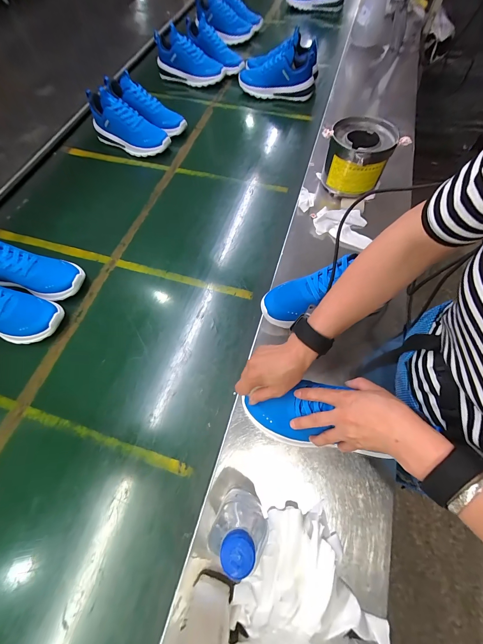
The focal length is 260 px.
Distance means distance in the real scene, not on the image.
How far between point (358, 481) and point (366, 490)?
0.048ft

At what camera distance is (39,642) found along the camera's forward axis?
1.121 ft

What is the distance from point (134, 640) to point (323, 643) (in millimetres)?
242

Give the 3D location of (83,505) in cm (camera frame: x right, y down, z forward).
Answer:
(-25.3, 29.4, 41.0)

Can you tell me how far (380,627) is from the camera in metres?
0.319

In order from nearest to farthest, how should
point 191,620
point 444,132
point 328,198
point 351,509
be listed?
point 191,620, point 351,509, point 328,198, point 444,132

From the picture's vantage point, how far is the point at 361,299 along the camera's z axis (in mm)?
303

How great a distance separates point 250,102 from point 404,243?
0.913 meters

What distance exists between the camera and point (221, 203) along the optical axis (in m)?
0.679

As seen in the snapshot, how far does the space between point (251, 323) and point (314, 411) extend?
22.5 cm

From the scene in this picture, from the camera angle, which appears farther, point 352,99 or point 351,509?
point 352,99

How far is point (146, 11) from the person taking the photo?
1.012 m

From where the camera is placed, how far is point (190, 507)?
1.294ft

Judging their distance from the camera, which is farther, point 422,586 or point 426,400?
point 422,586

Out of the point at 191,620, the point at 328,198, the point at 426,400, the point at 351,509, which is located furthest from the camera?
the point at 328,198

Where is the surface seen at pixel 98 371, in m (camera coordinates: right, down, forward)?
(-0.269, 0.093, 0.484)

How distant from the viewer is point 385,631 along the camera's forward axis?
31.7 cm

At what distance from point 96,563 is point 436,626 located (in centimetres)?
107.8

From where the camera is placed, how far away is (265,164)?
2.503 feet

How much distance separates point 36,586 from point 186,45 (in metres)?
1.358

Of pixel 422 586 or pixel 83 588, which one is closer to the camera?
pixel 83 588

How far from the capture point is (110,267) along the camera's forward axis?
1.940ft

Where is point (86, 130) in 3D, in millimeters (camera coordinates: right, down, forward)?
(-458, -565, 758)
